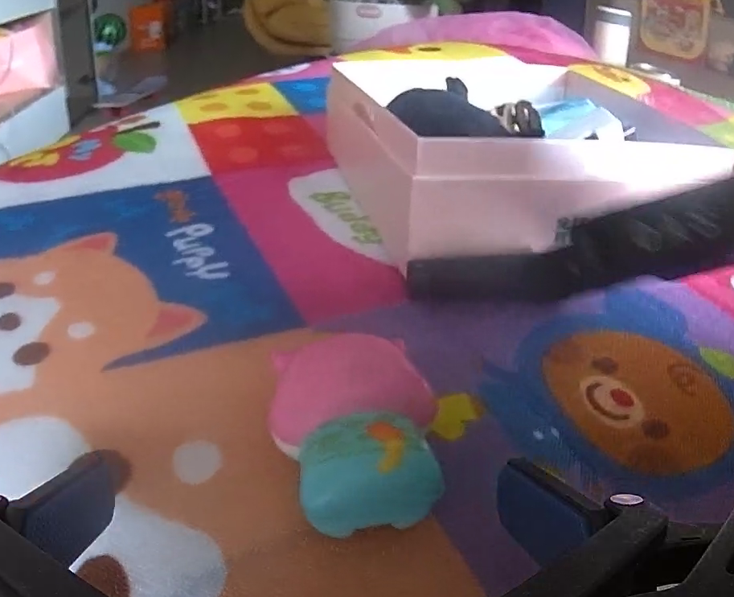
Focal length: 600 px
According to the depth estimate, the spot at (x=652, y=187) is 27.4 cm from the camera.
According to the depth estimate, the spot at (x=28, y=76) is 183.8 cm from the camera.
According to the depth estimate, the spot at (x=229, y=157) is 40.2 cm from the camera.
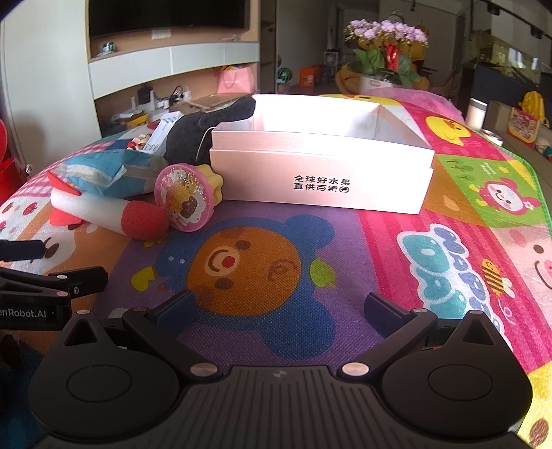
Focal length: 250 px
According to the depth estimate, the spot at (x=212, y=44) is 141.9 cm from the camera.
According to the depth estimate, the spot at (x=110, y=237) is 19.3 cm from the camera.
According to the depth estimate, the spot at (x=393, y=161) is 19.0 cm from the camera.
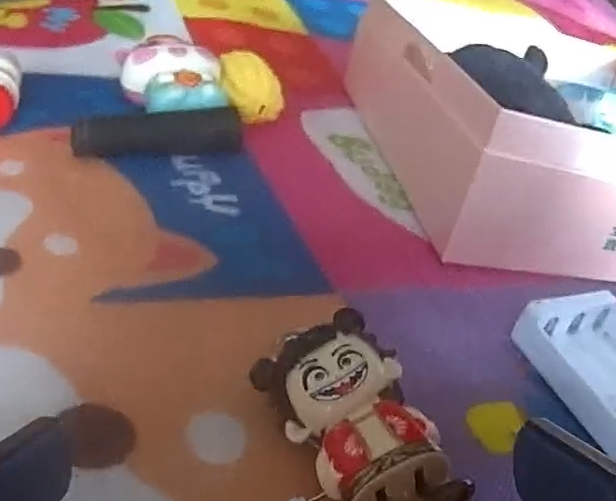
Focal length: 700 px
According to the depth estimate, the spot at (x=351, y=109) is 39.3 cm from the camera.
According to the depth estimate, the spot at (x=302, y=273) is 24.6 cm from the camera.
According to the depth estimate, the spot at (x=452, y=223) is 26.4 cm from the camera.
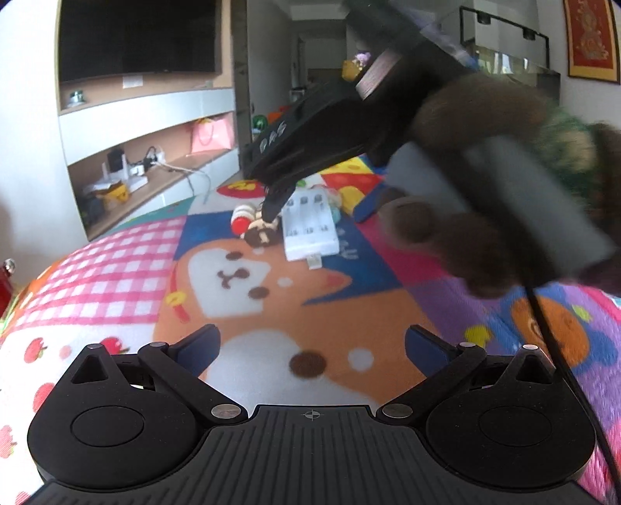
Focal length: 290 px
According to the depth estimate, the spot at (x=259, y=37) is 302.2 cm from the camera.
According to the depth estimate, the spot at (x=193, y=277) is 23.6 cm from the camera.
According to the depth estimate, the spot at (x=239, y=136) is 234.4 cm from the camera.
